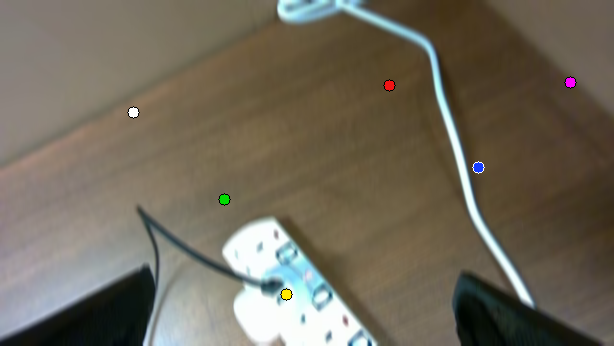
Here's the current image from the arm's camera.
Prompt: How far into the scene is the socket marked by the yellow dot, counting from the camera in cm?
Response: 27.1

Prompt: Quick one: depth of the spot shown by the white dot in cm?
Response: 44.0

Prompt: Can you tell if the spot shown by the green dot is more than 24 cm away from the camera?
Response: Yes.

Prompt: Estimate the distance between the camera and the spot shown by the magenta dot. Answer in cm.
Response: 35.3

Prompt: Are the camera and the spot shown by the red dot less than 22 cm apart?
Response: No.

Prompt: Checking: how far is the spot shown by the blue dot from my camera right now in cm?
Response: 33.9

